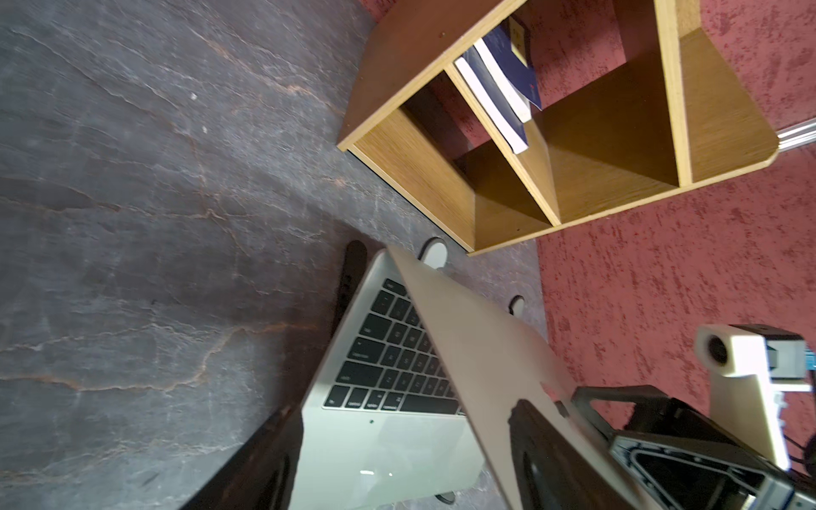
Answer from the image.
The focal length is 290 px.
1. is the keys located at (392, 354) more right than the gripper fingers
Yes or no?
No.
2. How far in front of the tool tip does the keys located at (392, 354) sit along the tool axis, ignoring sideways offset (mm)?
114 mm.
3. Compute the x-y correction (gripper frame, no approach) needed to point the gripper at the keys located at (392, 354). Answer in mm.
Left by 10 mm; down by 90 mm.
